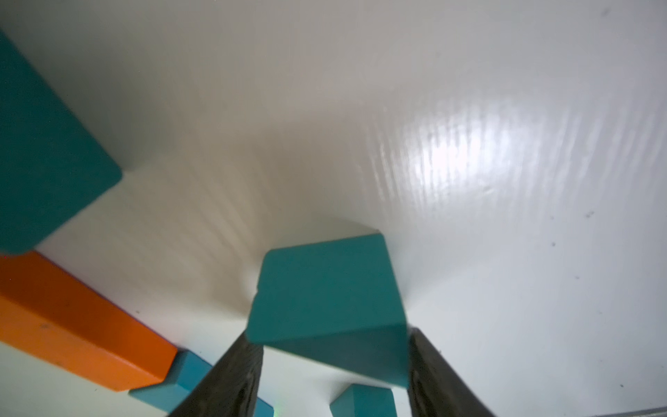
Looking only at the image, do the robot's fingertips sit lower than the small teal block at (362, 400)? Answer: No.
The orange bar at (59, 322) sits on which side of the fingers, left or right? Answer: My answer: left.
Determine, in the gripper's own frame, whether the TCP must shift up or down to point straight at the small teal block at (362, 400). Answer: It's down.
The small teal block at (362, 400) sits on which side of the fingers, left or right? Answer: My answer: right.
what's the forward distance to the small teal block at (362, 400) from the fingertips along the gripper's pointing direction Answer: The small teal block at (362, 400): 1.5 cm.
